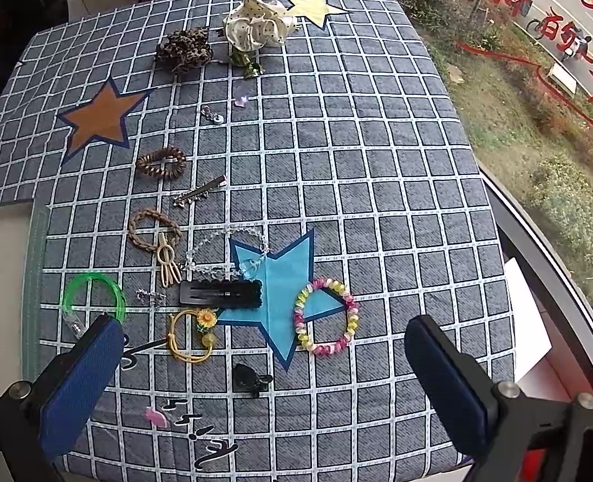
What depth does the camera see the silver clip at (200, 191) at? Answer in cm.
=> 34.7
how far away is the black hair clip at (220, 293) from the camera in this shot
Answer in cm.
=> 31.5
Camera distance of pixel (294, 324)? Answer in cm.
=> 31.4
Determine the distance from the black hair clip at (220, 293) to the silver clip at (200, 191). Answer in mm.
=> 113
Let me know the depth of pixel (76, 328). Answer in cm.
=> 29.7
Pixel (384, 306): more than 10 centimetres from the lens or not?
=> yep
